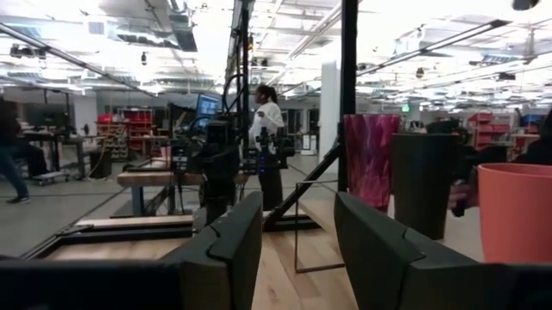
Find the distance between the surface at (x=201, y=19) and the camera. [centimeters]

434.3cm

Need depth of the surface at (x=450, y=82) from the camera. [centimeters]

519.3cm

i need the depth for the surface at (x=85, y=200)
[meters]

4.120m

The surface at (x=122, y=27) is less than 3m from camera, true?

No

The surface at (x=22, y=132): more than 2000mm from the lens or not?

Yes

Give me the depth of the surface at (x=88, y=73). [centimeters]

552.4cm

